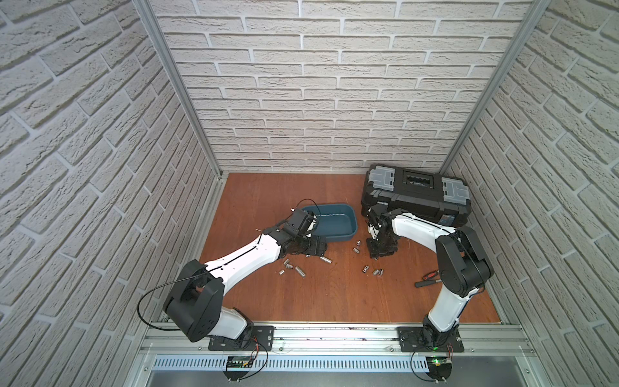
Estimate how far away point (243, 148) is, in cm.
115.9
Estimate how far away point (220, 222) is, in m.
1.041
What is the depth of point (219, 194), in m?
1.164
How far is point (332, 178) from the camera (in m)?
1.221
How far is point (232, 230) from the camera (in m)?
1.015
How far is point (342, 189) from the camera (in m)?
1.173
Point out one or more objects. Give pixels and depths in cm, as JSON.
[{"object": "long chrome socket", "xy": [299, 270], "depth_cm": 89.5}, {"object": "red black screwdriver", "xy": [429, 279], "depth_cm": 87.6}, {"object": "black grey toolbox", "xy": [437, 195], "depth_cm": 91.2}]
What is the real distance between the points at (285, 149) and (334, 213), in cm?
40.2
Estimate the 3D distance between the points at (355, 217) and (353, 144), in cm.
37.2
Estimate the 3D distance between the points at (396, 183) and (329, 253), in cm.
39.9
